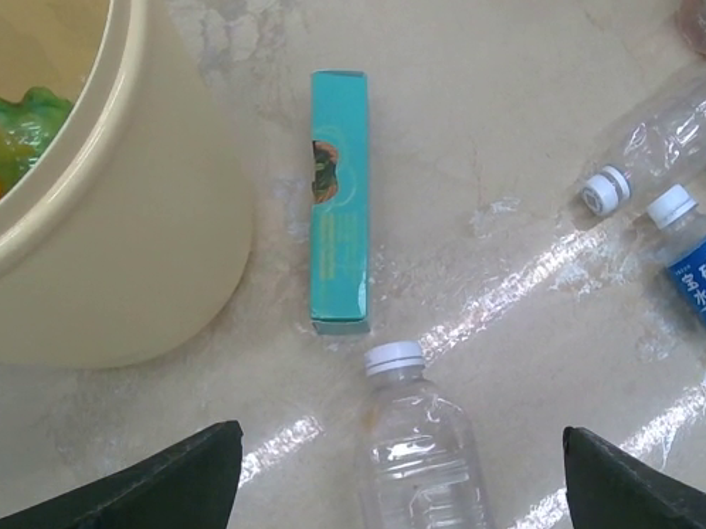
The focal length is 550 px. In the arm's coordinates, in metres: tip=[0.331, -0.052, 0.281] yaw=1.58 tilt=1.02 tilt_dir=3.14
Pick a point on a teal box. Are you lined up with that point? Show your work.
Teal box: at (340, 213)
Going straight down, the gripper lands at: (406, 442)
Error right in the picture ≈ -0.047 m
Error up in the picture ≈ 0.158 m
Picture right, in the arm's axes = (cos(yaw), sin(yaw)) = (cos(1.58), sin(1.58)) = (-0.009, 1.000)
Picture up, in the arm's axes = (-sin(yaw), cos(yaw)) = (-1.000, -0.009)
Move = error right × picture right + error up × picture up = -0.047 × (-0.009, 1.000) + 0.158 × (-1.000, -0.009) = (-0.158, -0.048) m
Target = tip + move = (0.331, -0.052) + (-0.158, -0.048) = (0.173, -0.100) m
Distance to move = √((-0.158)² + (-0.048)²) = 0.165 m
Lined up (within 0.02 m)? 0.165 ≥ 0.02, so no
